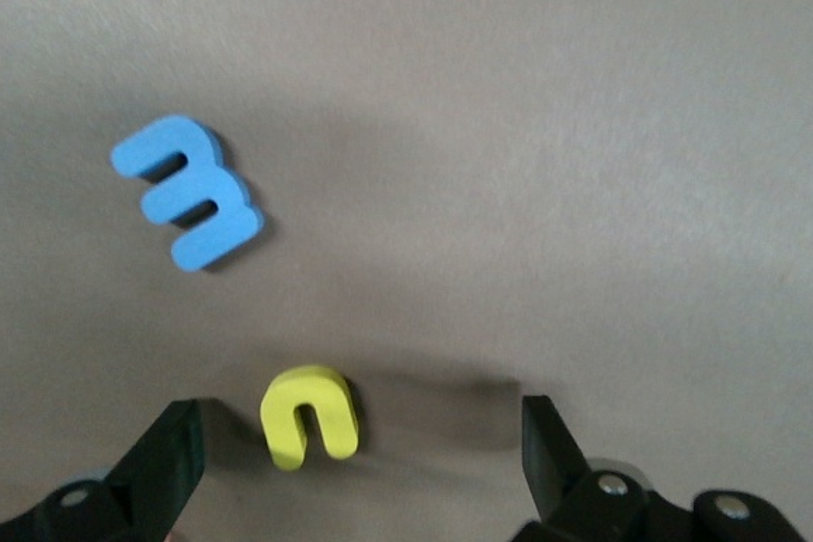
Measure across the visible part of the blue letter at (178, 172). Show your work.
Real size ≈ 3.7 cm
Edges: (148, 125), (229, 252)
Size in pixels = √((229 - 148)² + (252 - 125)²) = 151 px
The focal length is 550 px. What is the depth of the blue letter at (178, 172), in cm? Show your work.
Depth = focal length × real size / size in pixels = 550 × 3.7 / 151 = 13.5 cm
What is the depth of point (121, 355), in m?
0.146
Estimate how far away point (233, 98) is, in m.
0.141
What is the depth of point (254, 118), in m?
0.142
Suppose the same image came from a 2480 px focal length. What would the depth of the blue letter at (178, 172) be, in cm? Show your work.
Depth = focal length × real size / size in pixels = 2480 × 3.7 / 151 = 60.8 cm
